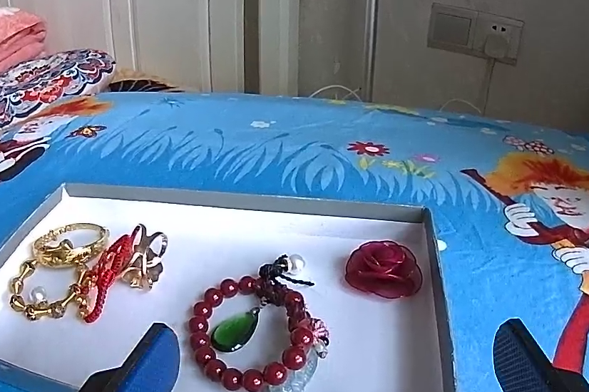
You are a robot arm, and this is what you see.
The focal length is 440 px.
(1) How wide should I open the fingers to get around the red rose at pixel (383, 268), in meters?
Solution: Looks like 0.048 meters.
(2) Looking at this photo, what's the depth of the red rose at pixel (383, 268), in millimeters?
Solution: Maybe 262 millimeters.
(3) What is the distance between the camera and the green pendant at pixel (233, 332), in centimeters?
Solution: Around 23.6 centimeters.
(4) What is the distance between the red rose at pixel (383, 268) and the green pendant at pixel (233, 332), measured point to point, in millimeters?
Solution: 96 millimeters or so.
